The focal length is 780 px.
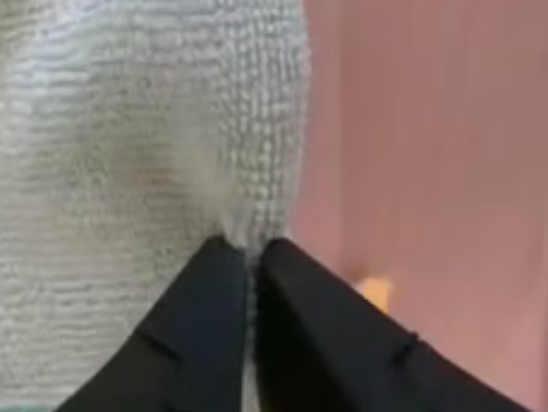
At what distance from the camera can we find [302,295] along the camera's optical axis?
8.6 cm

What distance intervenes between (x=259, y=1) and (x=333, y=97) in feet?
0.103

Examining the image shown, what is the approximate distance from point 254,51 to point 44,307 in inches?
2.03

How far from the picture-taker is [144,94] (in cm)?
11.2

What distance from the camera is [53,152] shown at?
0.113 meters

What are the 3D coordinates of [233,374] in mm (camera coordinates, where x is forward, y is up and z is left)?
(68, -14, 4)

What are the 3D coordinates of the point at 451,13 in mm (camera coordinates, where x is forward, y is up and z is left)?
(142, 35, -31)

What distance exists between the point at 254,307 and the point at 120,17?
45 mm

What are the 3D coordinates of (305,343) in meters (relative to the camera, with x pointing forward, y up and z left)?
(0.079, -0.013, -0.003)

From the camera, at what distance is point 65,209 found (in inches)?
4.60

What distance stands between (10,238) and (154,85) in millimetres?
33

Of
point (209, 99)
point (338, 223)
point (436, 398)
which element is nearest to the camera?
point (436, 398)

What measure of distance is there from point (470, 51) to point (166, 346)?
0.096 meters

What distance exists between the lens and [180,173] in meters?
0.117

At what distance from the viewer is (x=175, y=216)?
12.0 centimetres

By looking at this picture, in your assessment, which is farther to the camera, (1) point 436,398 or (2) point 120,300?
(2) point 120,300

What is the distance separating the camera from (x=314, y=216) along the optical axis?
0.477 feet

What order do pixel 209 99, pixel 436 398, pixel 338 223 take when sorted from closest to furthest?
pixel 436 398 < pixel 209 99 < pixel 338 223

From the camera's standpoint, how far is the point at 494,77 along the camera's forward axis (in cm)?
14.8

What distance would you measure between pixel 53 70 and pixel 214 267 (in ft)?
0.130

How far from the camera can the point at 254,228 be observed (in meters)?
0.121
